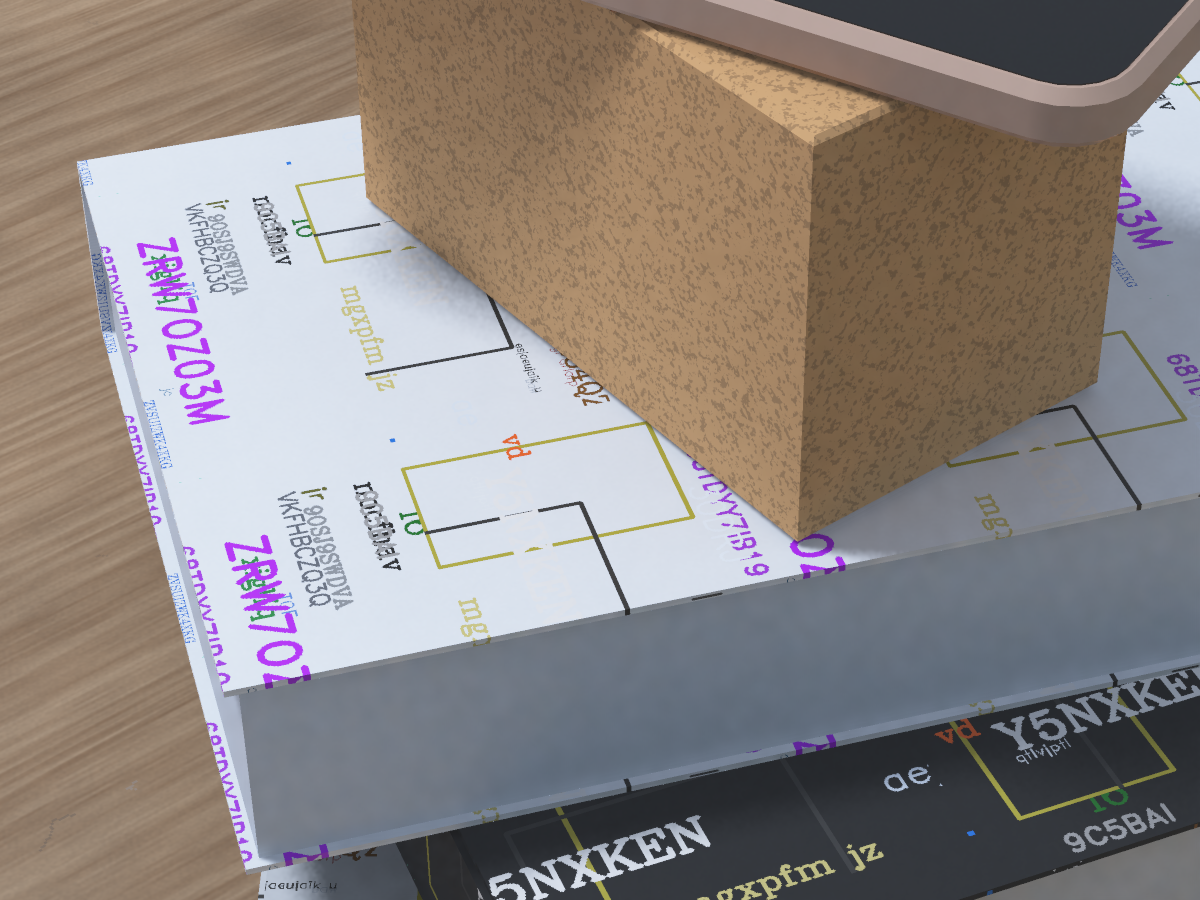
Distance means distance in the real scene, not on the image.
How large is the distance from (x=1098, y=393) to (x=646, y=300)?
0.07 m

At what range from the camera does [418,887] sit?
1.390 feet

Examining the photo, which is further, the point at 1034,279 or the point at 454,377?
the point at 454,377

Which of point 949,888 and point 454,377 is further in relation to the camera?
point 454,377

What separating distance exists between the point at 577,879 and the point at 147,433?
0.11 m

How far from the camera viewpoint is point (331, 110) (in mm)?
600

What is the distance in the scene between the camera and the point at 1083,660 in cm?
41.0

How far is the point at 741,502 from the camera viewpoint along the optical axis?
1.289 ft

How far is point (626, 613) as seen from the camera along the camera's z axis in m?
0.38

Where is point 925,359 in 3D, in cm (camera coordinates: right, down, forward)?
(4.2, -1.2, 38.3)

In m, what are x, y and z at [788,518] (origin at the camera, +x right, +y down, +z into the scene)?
(0.024, 0.009, 0.385)

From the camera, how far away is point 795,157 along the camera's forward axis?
0.35 meters

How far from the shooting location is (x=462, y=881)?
0.40m

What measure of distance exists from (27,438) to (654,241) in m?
0.17

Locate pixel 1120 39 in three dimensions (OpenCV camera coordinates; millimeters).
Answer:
(60, -48, 347)

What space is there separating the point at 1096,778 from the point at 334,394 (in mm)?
116

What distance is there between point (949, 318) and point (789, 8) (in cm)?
5.0

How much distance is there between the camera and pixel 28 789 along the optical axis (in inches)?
17.90

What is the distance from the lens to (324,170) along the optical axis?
1.491 ft

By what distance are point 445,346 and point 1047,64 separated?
0.11 metres
